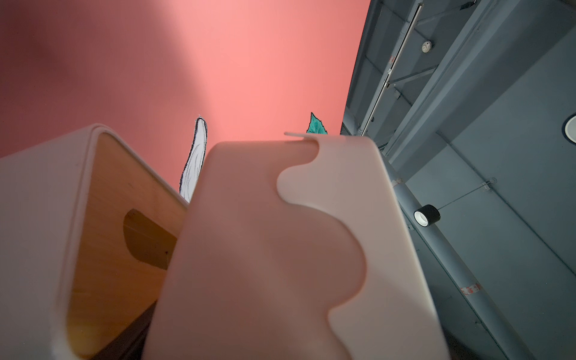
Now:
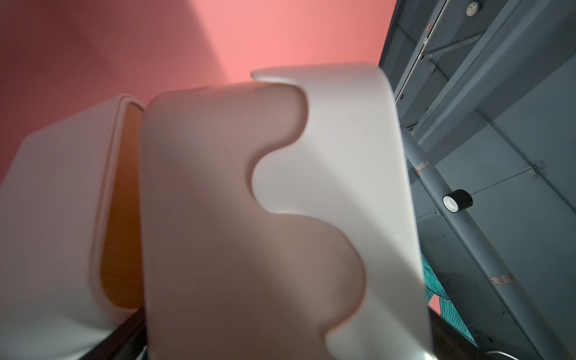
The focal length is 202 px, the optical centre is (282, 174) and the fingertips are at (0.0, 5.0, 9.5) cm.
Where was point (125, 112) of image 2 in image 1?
[96, 143]
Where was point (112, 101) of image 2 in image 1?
[84, 132]
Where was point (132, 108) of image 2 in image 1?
[106, 138]
